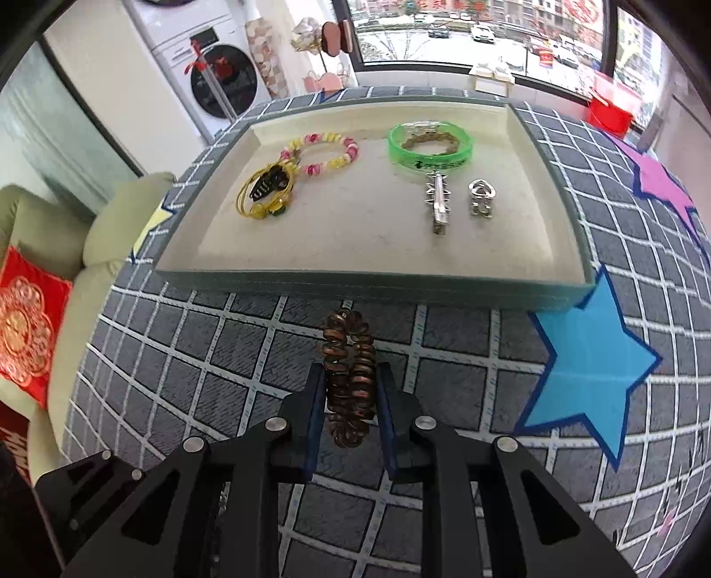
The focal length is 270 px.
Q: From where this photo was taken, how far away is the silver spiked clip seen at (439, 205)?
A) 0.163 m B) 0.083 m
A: A
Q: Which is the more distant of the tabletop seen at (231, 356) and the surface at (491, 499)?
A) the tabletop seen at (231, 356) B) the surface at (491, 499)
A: A
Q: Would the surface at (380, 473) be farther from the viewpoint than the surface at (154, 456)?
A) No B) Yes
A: A
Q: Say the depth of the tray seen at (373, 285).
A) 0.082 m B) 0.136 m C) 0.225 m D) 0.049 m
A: B
